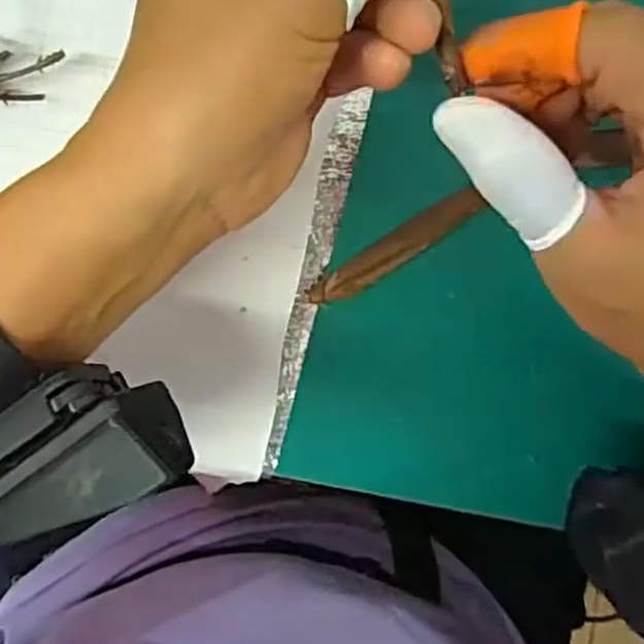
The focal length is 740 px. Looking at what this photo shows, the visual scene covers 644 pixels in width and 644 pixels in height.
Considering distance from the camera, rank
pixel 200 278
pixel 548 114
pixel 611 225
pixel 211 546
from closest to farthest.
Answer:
pixel 611 225 → pixel 548 114 → pixel 200 278 → pixel 211 546

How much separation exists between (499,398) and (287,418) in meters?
0.083

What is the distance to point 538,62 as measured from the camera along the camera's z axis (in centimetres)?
19.9

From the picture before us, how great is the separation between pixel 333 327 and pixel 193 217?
122 millimetres

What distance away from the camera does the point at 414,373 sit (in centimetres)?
31.0

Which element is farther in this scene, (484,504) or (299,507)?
(299,507)

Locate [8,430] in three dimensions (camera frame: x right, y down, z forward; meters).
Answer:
(-0.090, 0.031, 0.206)

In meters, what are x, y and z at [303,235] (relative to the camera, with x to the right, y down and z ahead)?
(-0.008, -0.035, 0.292)

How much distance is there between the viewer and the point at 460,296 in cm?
30.7

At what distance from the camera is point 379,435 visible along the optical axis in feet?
1.017

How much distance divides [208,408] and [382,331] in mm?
76

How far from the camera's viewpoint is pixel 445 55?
205mm

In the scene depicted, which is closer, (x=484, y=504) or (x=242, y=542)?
(x=484, y=504)

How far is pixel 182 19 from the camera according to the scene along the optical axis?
0.565 ft

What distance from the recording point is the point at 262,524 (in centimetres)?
39.9

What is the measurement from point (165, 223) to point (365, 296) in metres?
0.131

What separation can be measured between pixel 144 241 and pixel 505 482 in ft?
0.623

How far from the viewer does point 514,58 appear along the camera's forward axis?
0.201 metres

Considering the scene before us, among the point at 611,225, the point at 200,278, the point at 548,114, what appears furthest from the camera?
the point at 200,278

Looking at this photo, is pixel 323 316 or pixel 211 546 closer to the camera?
pixel 323 316

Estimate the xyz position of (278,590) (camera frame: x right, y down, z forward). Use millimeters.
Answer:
(-20, 106, 314)

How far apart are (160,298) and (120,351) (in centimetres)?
2.7

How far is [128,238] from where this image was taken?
0.182m
